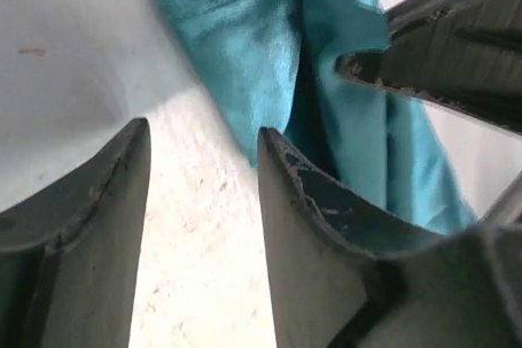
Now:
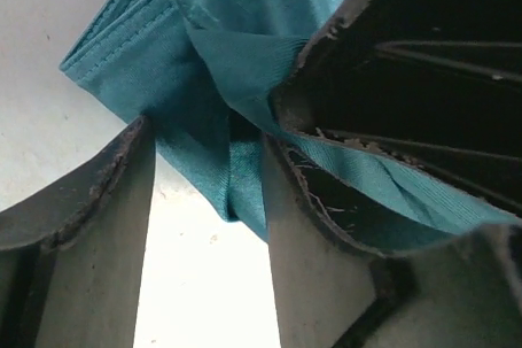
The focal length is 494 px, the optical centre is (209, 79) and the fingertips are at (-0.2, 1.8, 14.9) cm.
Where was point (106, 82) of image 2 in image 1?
[196, 19]
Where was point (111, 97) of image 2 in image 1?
[196, 34]
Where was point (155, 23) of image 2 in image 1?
out of view
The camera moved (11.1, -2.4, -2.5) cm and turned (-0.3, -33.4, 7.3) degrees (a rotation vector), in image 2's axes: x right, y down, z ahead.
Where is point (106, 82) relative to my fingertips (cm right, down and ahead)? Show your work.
Same point in image 1: (196, 19)
Lens distortion: small
With the camera's turn undone = (196, 19) rotated by (0.3, 33.4, -7.3) degrees = (505, -13)
Shift in x = 505 - 106 = 399 px
Pixels from centre = 505 - 209 = 296 px
Depth = (focal length · move right - pixels from centre · move ahead) / shift = (494 · 11.1 - 296 · (-2.5)) / 399 = (5483.4 - (-740)) / 399 = 6223.4 / 399 = 15.6 cm
Right of the camera = (x - centre x) · depth / focal length = (106 - 209) · 15.6 / 494 = -3.3 cm
Down from the camera = (y - centre y) · depth / focal length = (82 - 79) · 15.6 / 494 = 0.1 cm
Offset = (right, down, depth) - fingertips = (-3.3, 0.1, 15.6) - (-0.2, 1.8, 14.9) = (-3.1, -1.7, 0.7) cm
Between the fingers? no
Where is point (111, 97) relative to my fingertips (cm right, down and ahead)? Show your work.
Same point in image 1: (196, 34)
Lens distortion: small
With the camera's turn undone = (196, 34) rotated by (0.3, 33.4, -7.3) degrees = (508, 5)
Shift in x = 508 - 111 = 397 px
Pixels from centre = 508 - 209 = 299 px
Depth = (focal length · move right - pixels from centre · move ahead) / shift = (494 · 11.1 - 299 · (-2.5)) / 397 = (5483.4 - (-747.5)) / 397 = 6230.9 / 397 = 15.7 cm
Right of the camera = (x - centre x) · depth / focal length = (111 - 209) · 15.7 / 494 = -3.1 cm
Down from the camera = (y - centre y) · depth / focal length = (97 - 79) · 15.7 / 494 = 0.6 cm
Offset = (right, down, depth) - fingertips = (-3.1, 0.6, 15.7) - (-0.2, 1.8, 14.9) = (-2.9, -1.2, 0.8) cm
Between the fingers? maybe
